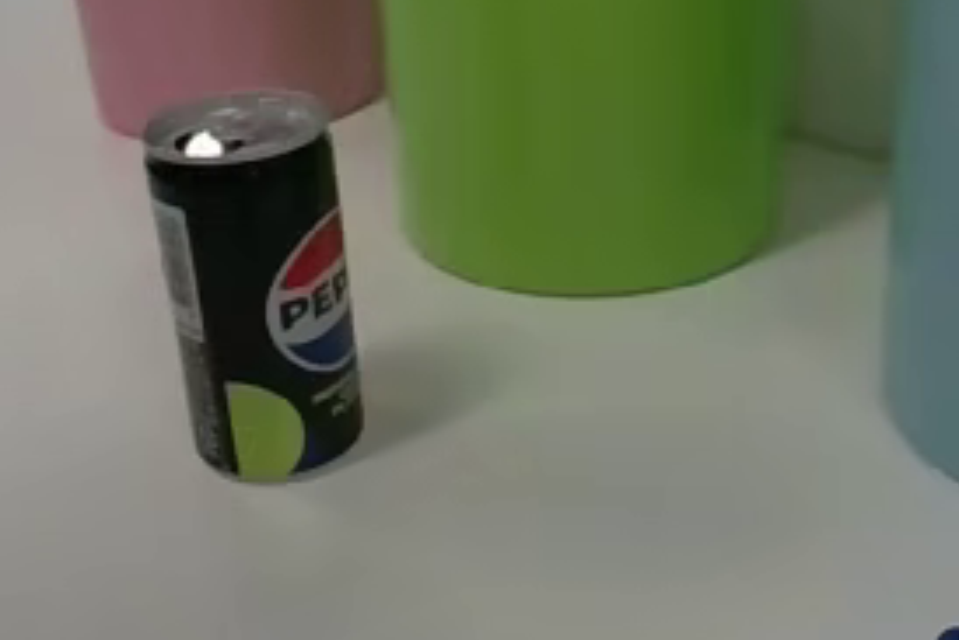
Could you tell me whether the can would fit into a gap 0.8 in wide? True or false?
false
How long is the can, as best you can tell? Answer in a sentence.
My estimate is 4.4 in.
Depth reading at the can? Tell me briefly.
Estimated at 14.3 in.
